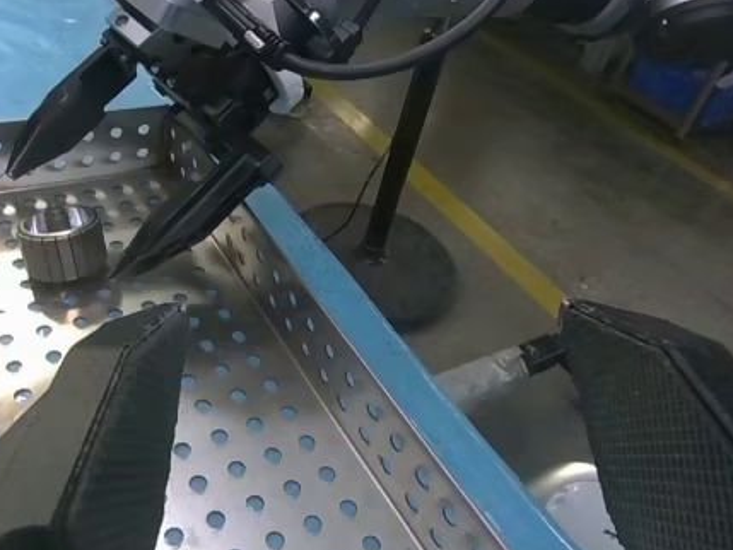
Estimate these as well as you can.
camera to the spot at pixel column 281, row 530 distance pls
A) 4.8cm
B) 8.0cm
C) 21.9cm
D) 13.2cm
C)
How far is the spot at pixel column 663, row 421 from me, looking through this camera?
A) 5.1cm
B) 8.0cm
B)
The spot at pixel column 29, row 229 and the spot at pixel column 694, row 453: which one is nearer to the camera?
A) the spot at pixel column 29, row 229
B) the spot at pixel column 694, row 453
B)
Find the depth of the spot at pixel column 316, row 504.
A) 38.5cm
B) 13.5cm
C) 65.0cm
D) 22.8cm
D)
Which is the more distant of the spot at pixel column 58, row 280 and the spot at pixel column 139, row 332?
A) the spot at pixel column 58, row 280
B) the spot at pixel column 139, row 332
A)
